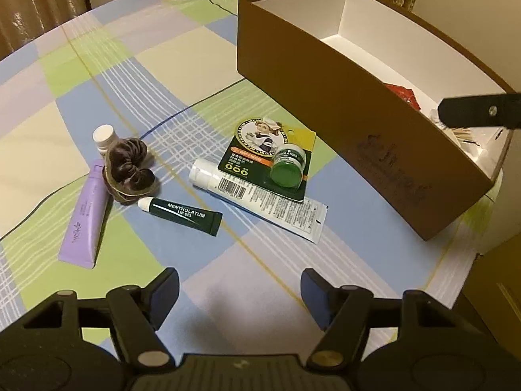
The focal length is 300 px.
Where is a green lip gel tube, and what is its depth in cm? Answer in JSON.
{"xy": [206, 221], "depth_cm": 28.1}
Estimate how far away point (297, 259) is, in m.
0.27
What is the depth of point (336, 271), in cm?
26.5
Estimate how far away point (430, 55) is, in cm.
35.3
